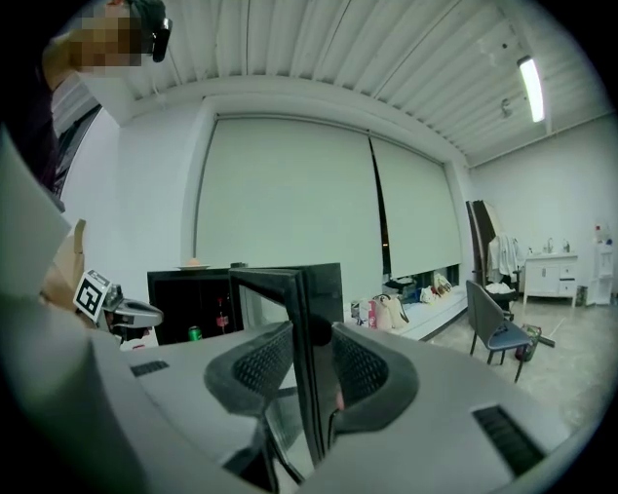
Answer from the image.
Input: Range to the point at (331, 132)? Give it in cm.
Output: About 138.7 cm.
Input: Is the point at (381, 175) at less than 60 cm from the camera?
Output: No.
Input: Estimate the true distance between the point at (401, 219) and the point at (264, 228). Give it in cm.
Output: About 146.0 cm.
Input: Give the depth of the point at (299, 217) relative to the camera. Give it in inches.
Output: About 48.8 in.
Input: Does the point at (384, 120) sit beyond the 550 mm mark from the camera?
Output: Yes.
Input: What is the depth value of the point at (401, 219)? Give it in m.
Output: About 1.506 m.
